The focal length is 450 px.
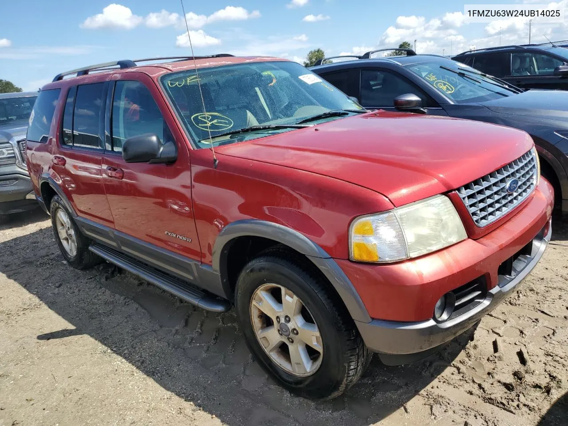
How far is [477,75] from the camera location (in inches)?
226

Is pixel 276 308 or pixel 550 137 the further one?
pixel 550 137

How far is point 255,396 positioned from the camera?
2615mm

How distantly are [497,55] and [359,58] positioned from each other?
3.26m

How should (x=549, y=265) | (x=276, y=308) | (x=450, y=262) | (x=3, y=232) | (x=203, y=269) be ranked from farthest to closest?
(x=3, y=232) → (x=549, y=265) → (x=203, y=269) → (x=276, y=308) → (x=450, y=262)

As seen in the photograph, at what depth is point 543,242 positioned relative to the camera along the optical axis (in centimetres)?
265

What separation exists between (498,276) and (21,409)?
9.41ft

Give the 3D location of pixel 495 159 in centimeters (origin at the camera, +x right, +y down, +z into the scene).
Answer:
(110, -28, 234)

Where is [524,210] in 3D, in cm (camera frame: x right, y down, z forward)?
(134, -2, 251)

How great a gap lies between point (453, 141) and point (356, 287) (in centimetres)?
103

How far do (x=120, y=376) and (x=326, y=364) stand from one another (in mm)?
1492

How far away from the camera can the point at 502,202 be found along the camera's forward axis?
2.33m

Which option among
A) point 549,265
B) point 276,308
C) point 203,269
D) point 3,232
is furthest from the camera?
point 3,232

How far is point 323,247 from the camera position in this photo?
2.08 meters

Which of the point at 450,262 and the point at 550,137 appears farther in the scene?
the point at 550,137

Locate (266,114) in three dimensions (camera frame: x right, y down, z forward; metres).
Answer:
(-0.12, -0.69, 3.14)

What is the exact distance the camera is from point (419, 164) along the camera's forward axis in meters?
2.16

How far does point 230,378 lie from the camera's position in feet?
9.18

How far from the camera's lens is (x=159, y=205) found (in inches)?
119

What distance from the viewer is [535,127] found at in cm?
430

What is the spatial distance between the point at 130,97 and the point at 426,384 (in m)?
2.80

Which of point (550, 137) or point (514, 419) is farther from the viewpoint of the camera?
point (550, 137)

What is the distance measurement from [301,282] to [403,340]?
1.76 ft
